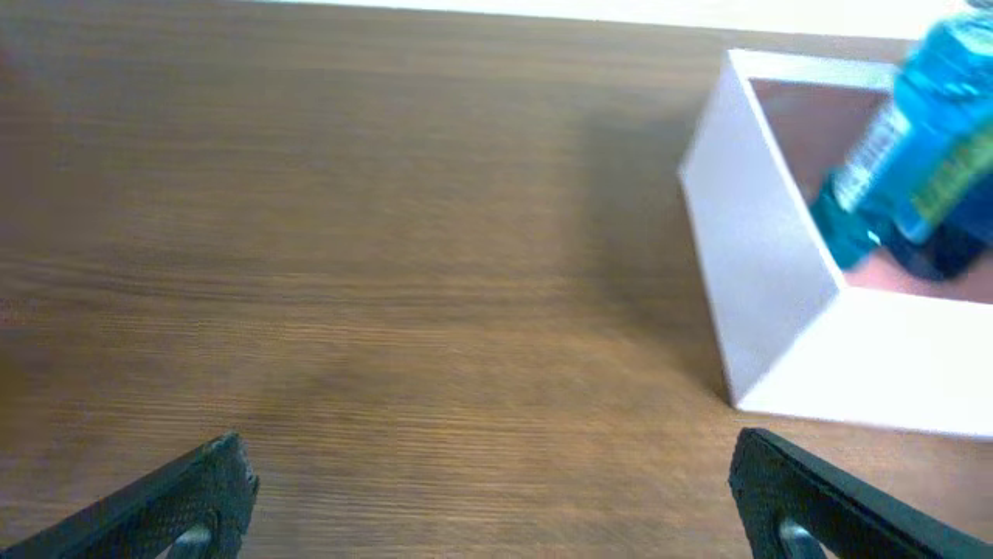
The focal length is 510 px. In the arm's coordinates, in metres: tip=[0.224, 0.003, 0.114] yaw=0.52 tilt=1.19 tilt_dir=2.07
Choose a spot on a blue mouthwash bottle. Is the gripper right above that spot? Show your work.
Blue mouthwash bottle: at (908, 173)
Spot straight below the gripper: below the picture
Error right in the picture: about 0.214 m
Error up in the picture: about 0.175 m
Picture right, in the arm's axes = (cos(yaw), sin(yaw)) = (cos(0.52), sin(0.52)) = (0.868, 0.497)
Picture up, in the arm's axes = (-sin(yaw), cos(yaw)) = (-0.497, 0.868)
Move = error right * picture right + error up * picture up = 0.214 * (0.868, 0.497) + 0.175 * (-0.497, 0.868) = (0.099, 0.258) m
Target = tip + move = (0.224, 0.003) + (0.099, 0.258) = (0.323, 0.261) m
Length of the move = sqrt(0.099^2 + 0.258^2) = 0.276 m
Lined up (within 0.02 m)? 0.276 >= 0.02, so no
